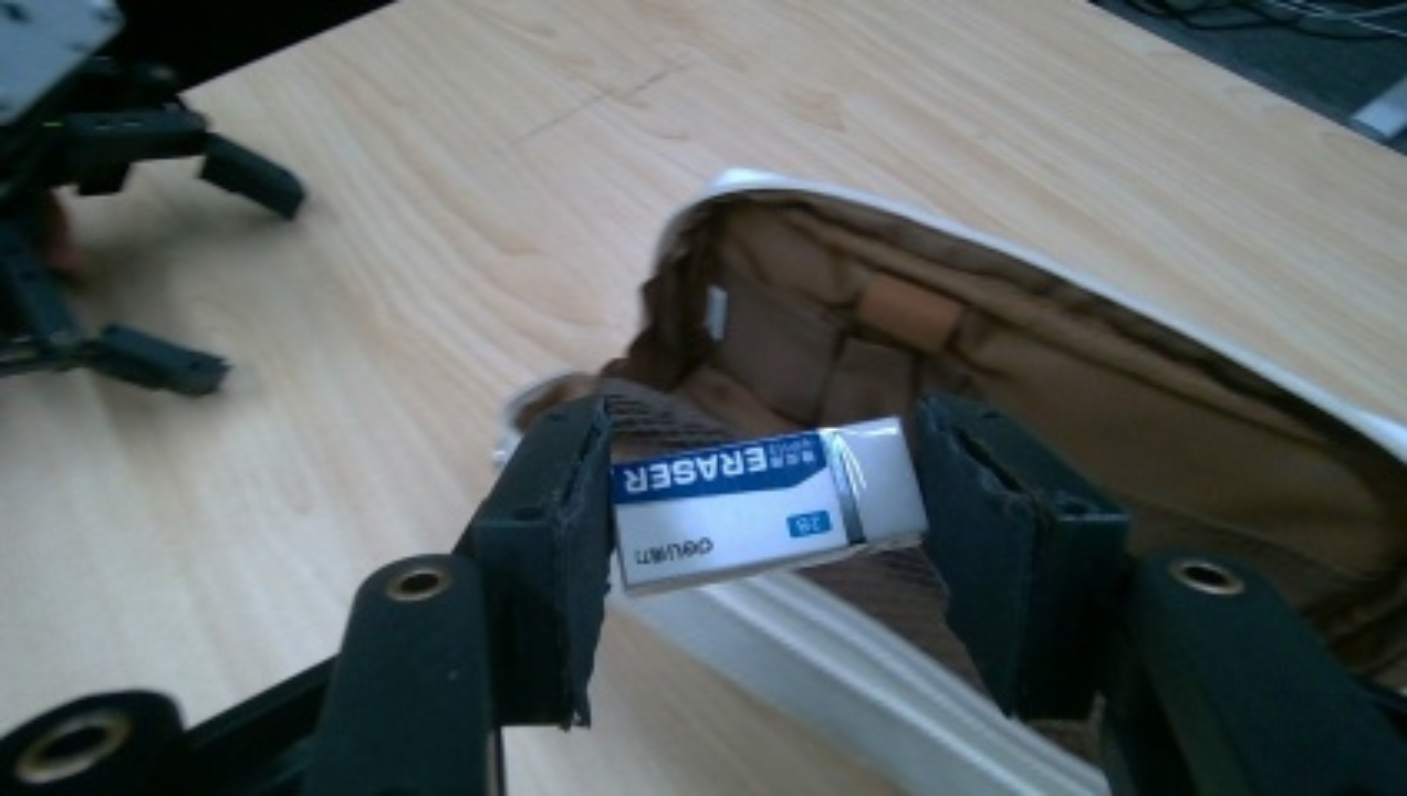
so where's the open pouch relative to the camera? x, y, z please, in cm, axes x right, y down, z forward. (9.4, -0.5, 18.5)
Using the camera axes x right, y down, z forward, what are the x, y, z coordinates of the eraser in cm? (0.8, 1.2, 8.8)
